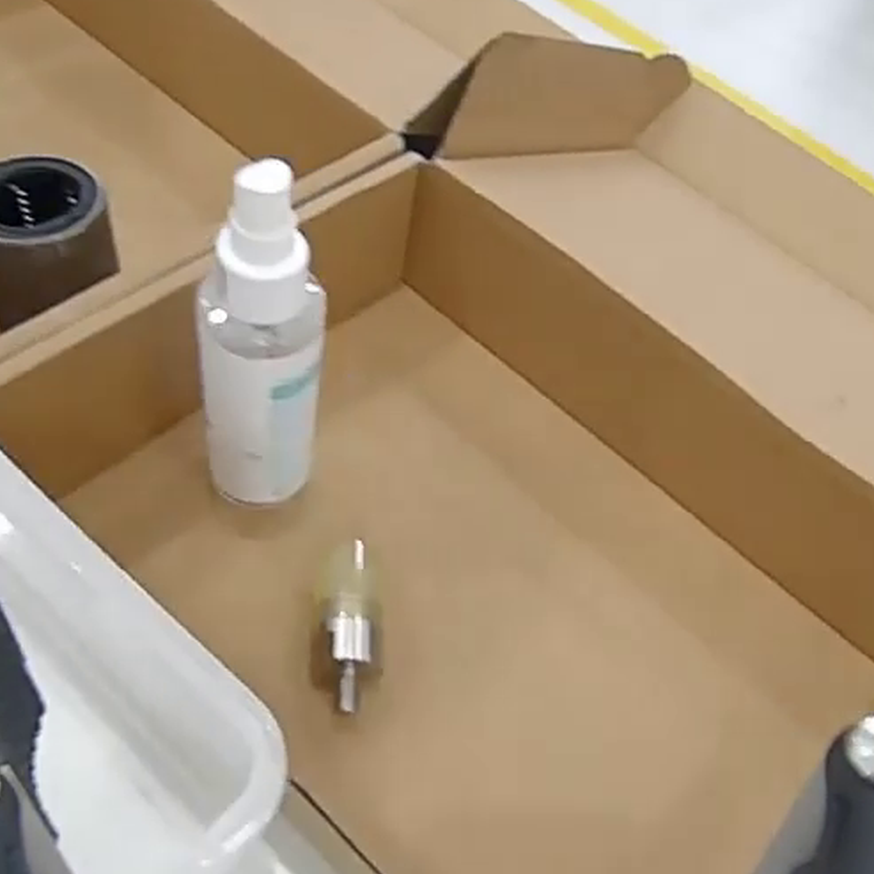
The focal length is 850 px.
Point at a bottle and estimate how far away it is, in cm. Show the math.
Location: (256, 350)
Edge pixels: (198, 328), (323, 336)
Size in pixels = √((323 - 198)² + (336 - 328)²) = 125 px
Real size ≈ 3.8 cm
Distance = focal length × real size / size in pixels = 850 × 3.8 / 125 = 25.8 cm
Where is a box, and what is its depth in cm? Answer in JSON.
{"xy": [704, 316], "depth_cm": 35.0}
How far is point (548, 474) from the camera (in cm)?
36.1
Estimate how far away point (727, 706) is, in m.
0.319
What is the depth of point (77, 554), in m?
0.206
